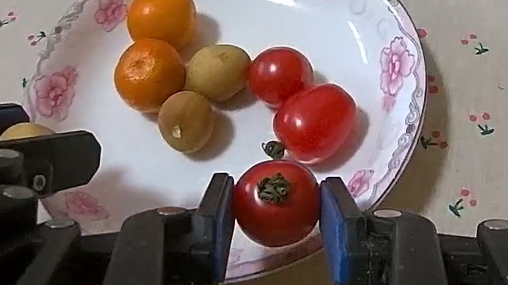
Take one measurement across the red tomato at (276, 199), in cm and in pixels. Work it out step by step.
True span ≈ 2.4 cm
Edges: (276, 161), (276, 246)
Span in the image = 246 − 161 = 85 px
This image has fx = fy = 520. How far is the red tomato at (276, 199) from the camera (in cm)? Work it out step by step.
Depth = focal length × true span / span in the image = 520 × 2.4 / 85 = 14.7 cm
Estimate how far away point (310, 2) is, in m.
0.27
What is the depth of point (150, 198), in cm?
22.1
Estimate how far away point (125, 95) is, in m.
0.23
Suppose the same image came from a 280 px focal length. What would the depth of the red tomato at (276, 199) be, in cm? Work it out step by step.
Depth = focal length × true span / span in the image = 280 × 2.4 / 85 = 7.9 cm
